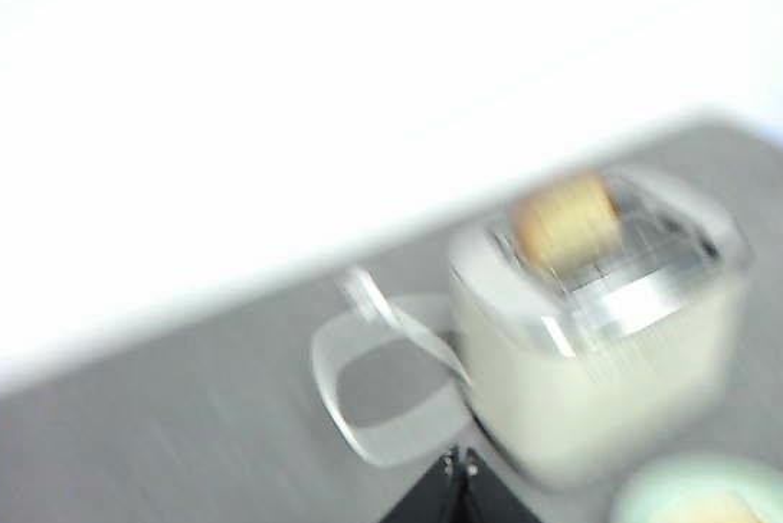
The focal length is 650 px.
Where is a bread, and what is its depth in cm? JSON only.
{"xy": [566, 225], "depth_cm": 57.1}
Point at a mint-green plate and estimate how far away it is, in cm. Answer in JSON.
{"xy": [674, 481], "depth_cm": 59.4}
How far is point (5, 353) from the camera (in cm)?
75.2
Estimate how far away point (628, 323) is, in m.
0.517
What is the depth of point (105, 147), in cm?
69.6
